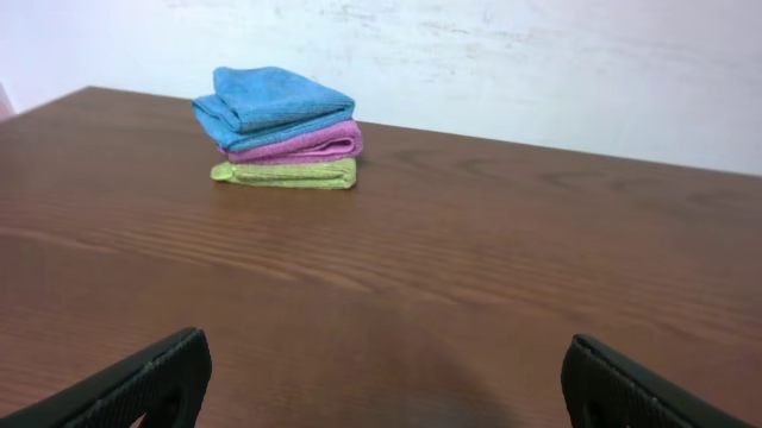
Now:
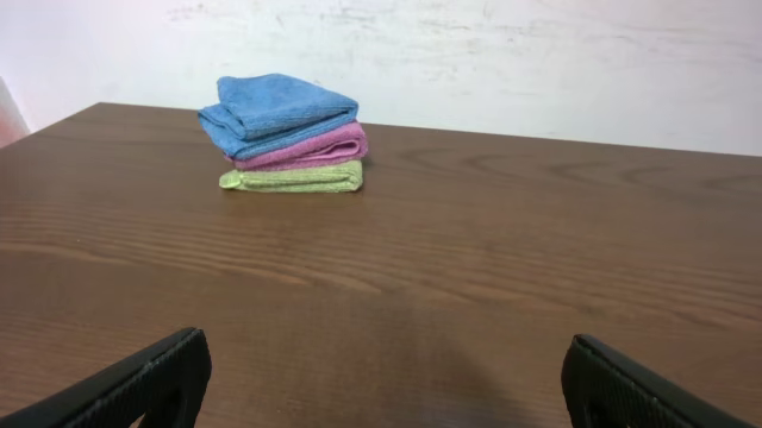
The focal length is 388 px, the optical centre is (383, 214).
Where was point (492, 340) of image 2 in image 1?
[478, 343]
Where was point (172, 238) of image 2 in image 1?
[161, 228]
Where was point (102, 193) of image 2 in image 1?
[91, 179]
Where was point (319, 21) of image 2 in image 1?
[319, 17]
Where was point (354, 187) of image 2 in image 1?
[347, 185]
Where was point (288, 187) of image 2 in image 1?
[281, 182]
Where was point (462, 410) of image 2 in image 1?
[446, 412]
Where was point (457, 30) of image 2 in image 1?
[457, 33]
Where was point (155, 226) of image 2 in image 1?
[144, 215]
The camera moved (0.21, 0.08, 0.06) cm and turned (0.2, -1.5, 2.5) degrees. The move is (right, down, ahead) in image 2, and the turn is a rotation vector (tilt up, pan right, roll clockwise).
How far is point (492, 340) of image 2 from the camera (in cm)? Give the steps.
In image 1: (478, 343)
Lens distortion: small
Without the rotation = (478, 343) rotated by (-0.2, 1.5, -2.5) degrees = (495, 341)
Shift in x = 495 − 492 = 3 px, too small to triangulate
Depth ≈ 28.5 cm
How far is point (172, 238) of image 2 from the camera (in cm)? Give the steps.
In image 1: (161, 228)
Lens distortion: small
Without the rotation = (161, 228) rotated by (-0.2, 1.5, -2.5) degrees = (175, 238)
Shift in x = 175 − 172 = 3 px, too small to triangulate
Depth ≈ 36.7 cm
